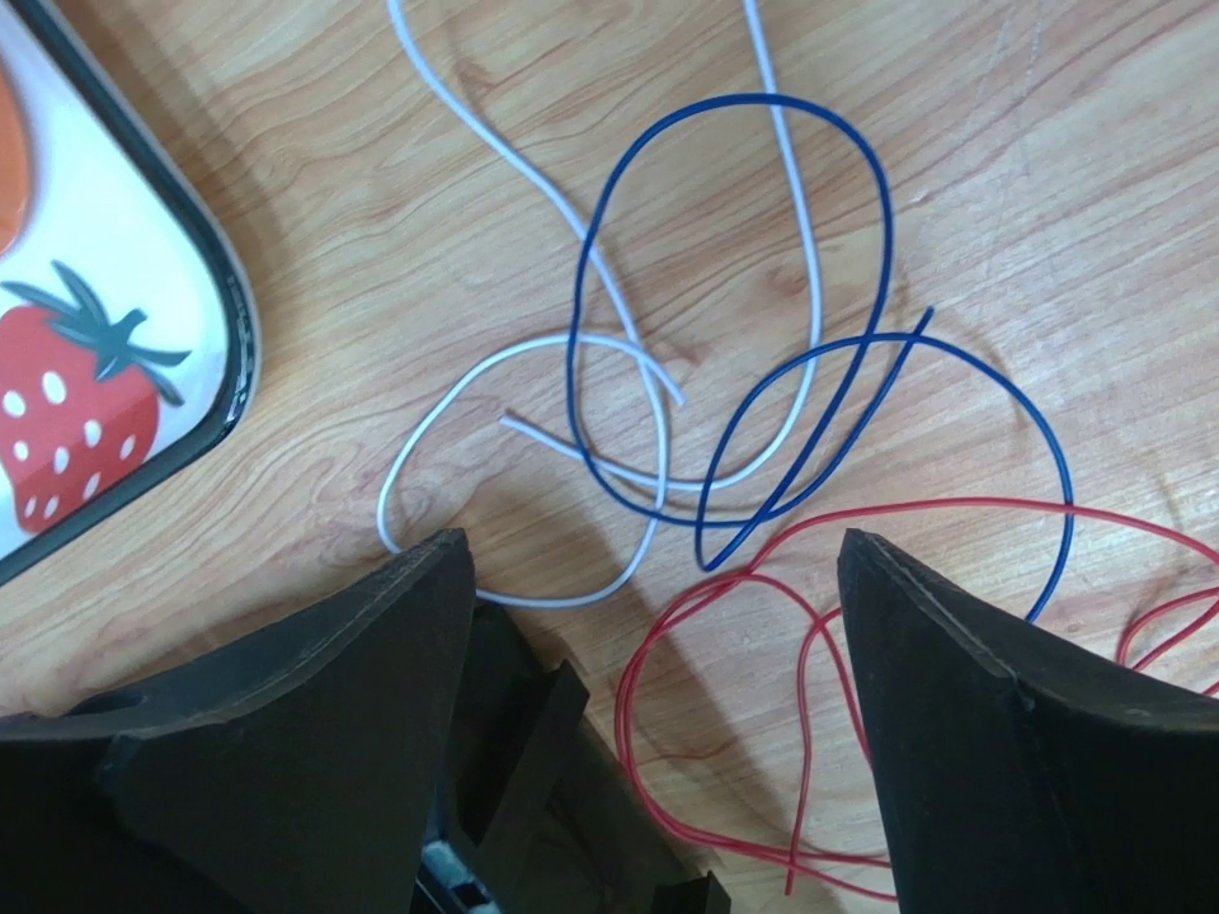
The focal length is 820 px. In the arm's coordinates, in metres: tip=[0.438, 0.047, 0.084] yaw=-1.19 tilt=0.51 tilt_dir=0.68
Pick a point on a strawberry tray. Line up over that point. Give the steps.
Strawberry tray: at (60, 331)
Spot straight below the gripper: (698, 425)
Offset right in the picture ≈ -0.177 m
Offset up in the picture ≈ 0.021 m
Picture right, in the arm's axes = (cos(yaw), sin(yaw)) = (cos(-1.19), sin(-1.19)) = (0.372, -0.928)
Picture up, in the arm's axes = (-sin(yaw), cos(yaw)) = (0.928, 0.372)
Move = offset right × picture right + offset up × picture up = -0.177 × (0.372, -0.928) + 0.021 × (0.928, 0.372) = (-0.046, 0.172) m
Target = tip + move = (0.438, 0.047) + (-0.046, 0.172) = (0.392, 0.219) m
Distance to move = √((-0.046)² + 0.172²) = 0.178 m
Lined up before the move (within 0.02 m)? 0.178 ≥ 0.02, so no
